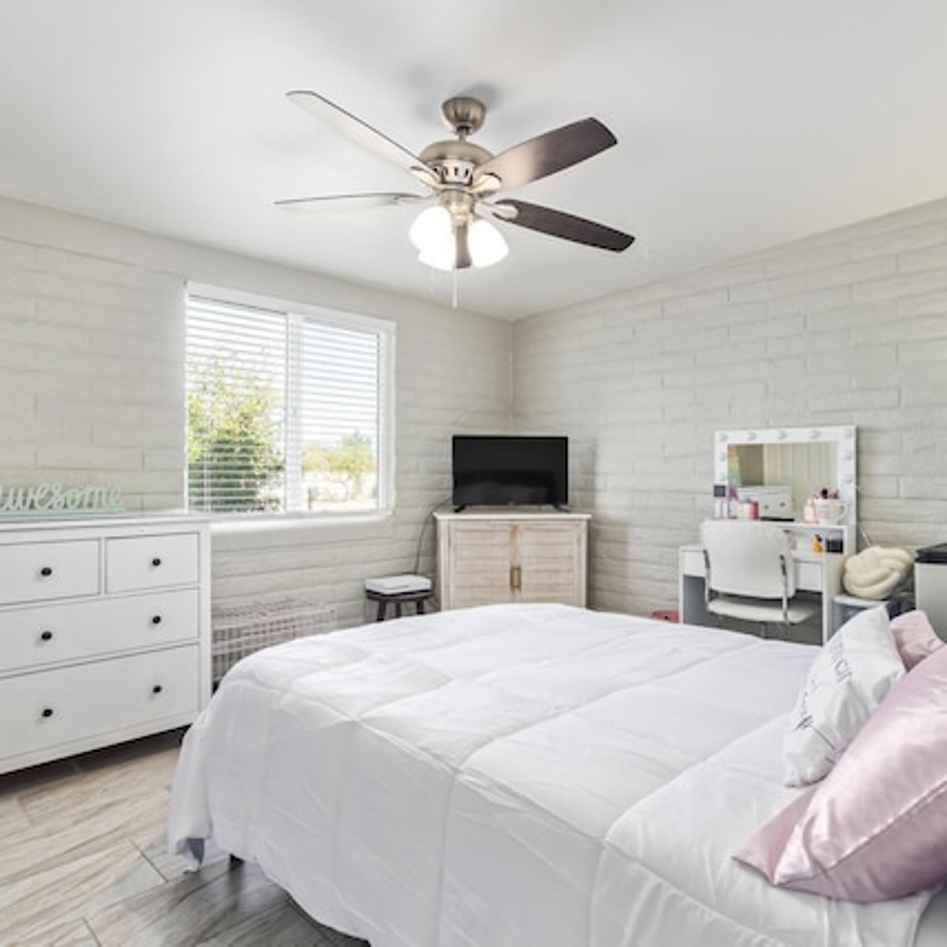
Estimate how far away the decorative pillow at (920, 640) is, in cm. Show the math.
Endpoints: (899, 615), (927, 658)
Real size ≈ 11.8 cm
Size in the image = √((927 - 899)² + (658 - 615)²) = 51 px
Focal length ≈ 670 px
Distance from the camera = focal length · real size / size in the image = 670 · 11.8 / 51 = 155.0 cm
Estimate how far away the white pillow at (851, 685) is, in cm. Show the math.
Endpoints: (891, 623), (783, 764)
Real size ≈ 32.7 cm
Size in the image = √((891 - 783)² + (764 - 623)²) = 178 px
Distance from the camera = focal length · real size / size in the image = 670 · 32.7 / 178 = 123.1 cm
